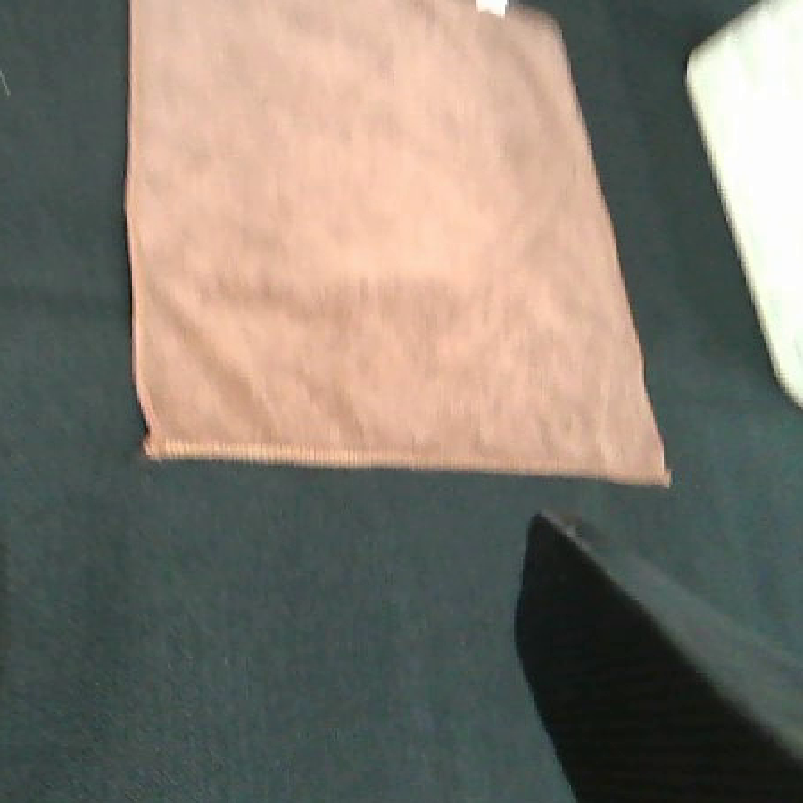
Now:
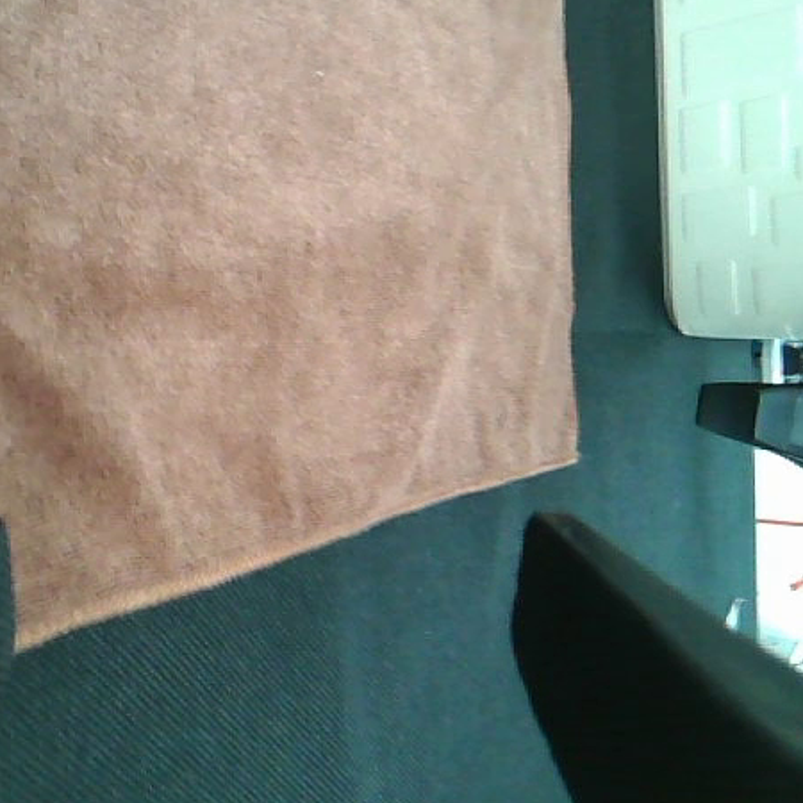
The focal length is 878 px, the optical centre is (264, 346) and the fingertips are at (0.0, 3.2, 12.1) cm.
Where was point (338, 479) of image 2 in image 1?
[401, 424]
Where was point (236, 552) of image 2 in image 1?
[322, 443]
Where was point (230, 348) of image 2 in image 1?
[311, 332]
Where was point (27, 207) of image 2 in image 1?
[184, 246]
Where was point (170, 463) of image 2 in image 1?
[272, 384]
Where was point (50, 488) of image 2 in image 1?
[199, 376]
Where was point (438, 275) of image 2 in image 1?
[483, 316]
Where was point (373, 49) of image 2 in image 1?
[409, 185]
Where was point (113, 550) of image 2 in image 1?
[237, 419]
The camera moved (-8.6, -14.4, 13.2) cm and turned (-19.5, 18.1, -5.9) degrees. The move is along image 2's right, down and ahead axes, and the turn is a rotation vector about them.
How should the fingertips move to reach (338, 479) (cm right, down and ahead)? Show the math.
Same point in image 1: (401, 424)
Lens distortion: small
With the camera's turn undone = (401, 424) rotated by (19.5, -18.1, 5.9) degrees = (126, 117)
Disparity in y = 117 − 479 = -362 px
Pixels from centre = 117 − 346 = -229 px
Depth = (focal length × move down − pixels from centre × move ahead) / disparity = (878 × (-14.4) − (-229) × 13.2) / (-362) = (-12643.2 − (-3022.8)) / (-362) = -9620.4 / (-362) = 26.6 cm
Right of the camera = (x − centre x) × depth / focal length = (338 − 264) × 26.6 / 878 = 2.2 cm
Down from the camera = (y − centre y) × depth / focal length = (479 − 346) × 26.6 / 878 = 4.0 cm
Offset = (right, down, depth) − fingertips = (2.2, 4.0, 26.6) − (0.0, 3.2, 12.1) = (2.2, 0.8, 14.5) cm
Between the fingers? no
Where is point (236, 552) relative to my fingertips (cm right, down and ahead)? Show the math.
Same point in image 1: (322, 443)
Lens distortion: small
With the camera's turn undone = (322, 443) rotated by (19.5, -18.1, 5.9) degrees = (41, 127)
Disparity in y = 127 − 552 = -425 px
Pixels from centre = 127 − 346 = -219 px
Depth = (focal length × move down − pixels from centre × move ahead) / disparity = (878 × (-14.4) − (-219) × 13.2) / (-425) = (-12643.2 − (-2890.8)) / (-425) = -9752.4 / (-425) = 22.9 cm
Right of the camera = (x − centre x) × depth / focal length = (236 − 264) × 22.9 / 878 = -0.7 cm
Down from the camera = (y − centre y) × depth / focal length = (552 − 346) × 22.9 / 878 = 5.4 cm
Offset = (right, down, depth) − fingertips = (-0.7, 5.4, 22.9) − (0.0, 3.2, 12.1) = (-0.7, 2.2, 10.8) cm
Between the fingers? no
